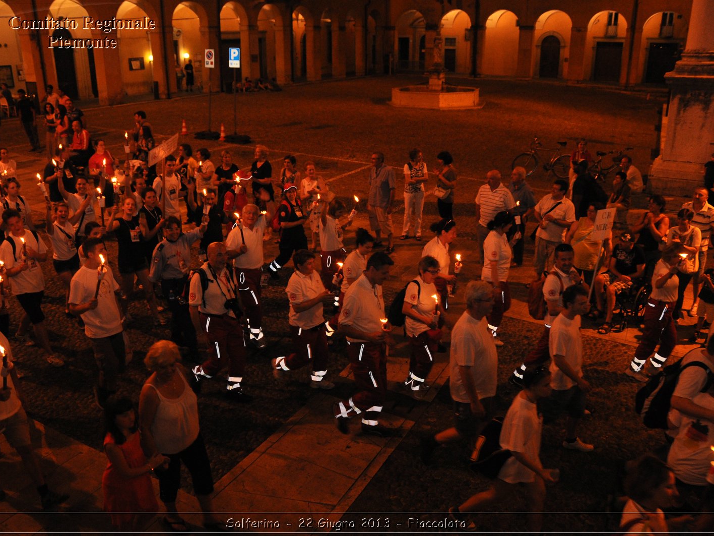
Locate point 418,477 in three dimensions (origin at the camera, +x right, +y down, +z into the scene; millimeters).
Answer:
(574, 1955, 5740)

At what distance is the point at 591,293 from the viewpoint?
8.82 metres

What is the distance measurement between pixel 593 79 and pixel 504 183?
3072 cm

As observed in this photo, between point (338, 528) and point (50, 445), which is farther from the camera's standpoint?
point (50, 445)

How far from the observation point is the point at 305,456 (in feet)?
19.7

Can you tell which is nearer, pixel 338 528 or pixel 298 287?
pixel 338 528

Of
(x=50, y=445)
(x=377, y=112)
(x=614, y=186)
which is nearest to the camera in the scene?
(x=50, y=445)

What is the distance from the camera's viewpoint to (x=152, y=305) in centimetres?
863

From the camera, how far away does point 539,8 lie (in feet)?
137

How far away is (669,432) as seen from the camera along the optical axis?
5.18 metres

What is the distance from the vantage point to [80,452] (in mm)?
6035

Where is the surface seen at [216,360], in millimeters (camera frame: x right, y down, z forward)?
(-1549, 1016, 6730)

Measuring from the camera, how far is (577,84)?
41.1 meters

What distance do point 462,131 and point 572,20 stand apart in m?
22.6

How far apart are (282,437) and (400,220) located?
8002 millimetres

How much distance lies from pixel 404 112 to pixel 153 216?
21694 millimetres

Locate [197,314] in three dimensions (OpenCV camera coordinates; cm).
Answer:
(-176, 51, 671)

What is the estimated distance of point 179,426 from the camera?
4.66 meters

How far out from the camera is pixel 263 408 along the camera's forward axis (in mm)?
6804

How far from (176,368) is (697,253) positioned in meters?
6.90

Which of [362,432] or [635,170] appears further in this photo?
[635,170]

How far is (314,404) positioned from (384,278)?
178cm

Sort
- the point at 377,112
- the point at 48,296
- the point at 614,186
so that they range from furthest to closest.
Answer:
the point at 377,112, the point at 614,186, the point at 48,296
